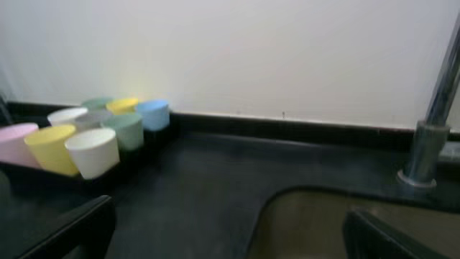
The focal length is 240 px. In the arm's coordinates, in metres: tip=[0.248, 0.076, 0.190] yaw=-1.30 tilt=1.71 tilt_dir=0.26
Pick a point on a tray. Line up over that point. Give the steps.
Tray: pixel (133, 167)
Going straight down, the gripper lands: below the image
Error right in the image ≈ -0.223 m
Error up in the image ≈ 0.283 m
Image right, in the arm's axes = (cos(yaw), sin(yaw)) = (cos(-1.30), sin(-1.30)) = (0.267, -0.964)
Image up, in the arm's axes = (-sin(yaw), cos(yaw)) = (0.964, 0.267)
Move = error right · image right + error up · image up = -0.223 · (0.267, -0.964) + 0.283 · (0.964, 0.267) = (0.213, 0.291) m
Goal = tip + move = (0.248, 0.076) + (0.213, 0.291) = (0.461, 0.367) m
Distance to move = √(0.213² + 0.291²) = 0.361 m
Already lined up (within 0.02 m)? 0.361 ≥ 0.02, so no
